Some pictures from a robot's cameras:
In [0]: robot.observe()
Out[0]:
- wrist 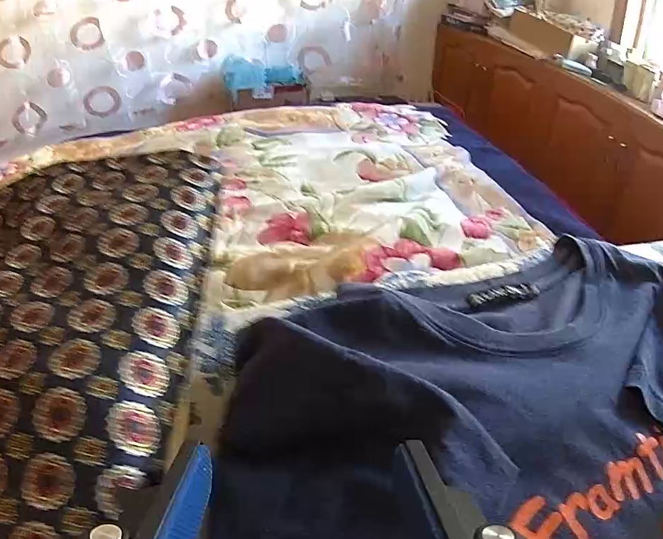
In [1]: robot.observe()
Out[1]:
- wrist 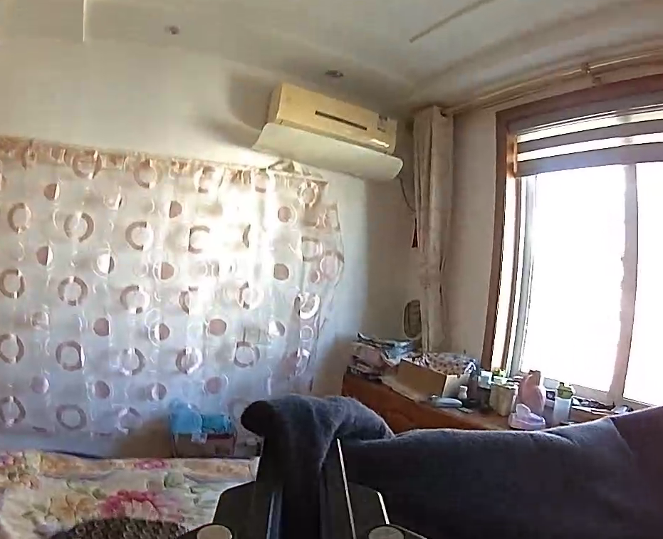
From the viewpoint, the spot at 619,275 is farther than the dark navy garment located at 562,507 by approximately 157.1 cm.
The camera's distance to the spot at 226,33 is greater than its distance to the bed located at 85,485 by 99.4 cm.
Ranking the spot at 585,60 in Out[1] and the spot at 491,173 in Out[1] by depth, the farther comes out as the spot at 491,173 in Out[1].
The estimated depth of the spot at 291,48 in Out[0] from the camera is 169.3 cm.
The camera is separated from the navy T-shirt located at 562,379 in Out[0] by 21.1 cm.
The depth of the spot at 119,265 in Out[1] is 191.3 cm.
